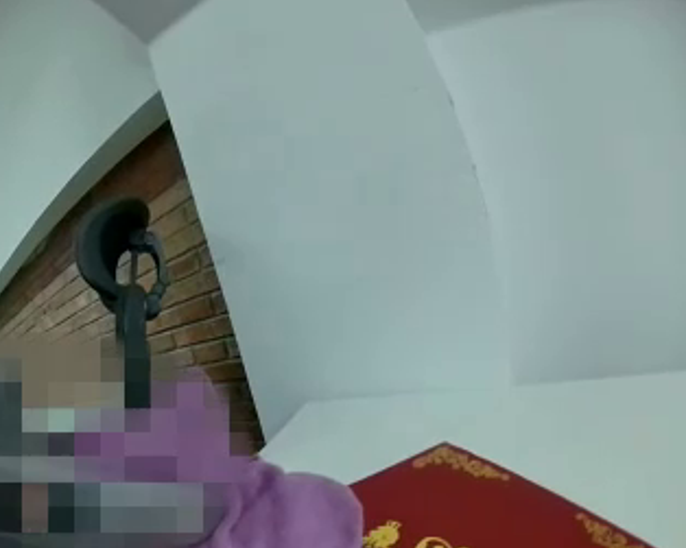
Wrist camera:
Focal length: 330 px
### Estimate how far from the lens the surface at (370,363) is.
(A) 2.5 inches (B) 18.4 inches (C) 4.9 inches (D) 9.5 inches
(B) 18.4 inches

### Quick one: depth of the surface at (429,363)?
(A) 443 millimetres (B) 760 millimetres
(A) 443 millimetres

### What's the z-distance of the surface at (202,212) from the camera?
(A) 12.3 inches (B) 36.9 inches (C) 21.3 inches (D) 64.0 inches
(C) 21.3 inches

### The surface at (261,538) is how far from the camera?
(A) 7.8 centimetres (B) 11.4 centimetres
(B) 11.4 centimetres

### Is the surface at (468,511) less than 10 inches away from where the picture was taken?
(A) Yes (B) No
(A) Yes

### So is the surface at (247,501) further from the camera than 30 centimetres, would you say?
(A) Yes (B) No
(B) No

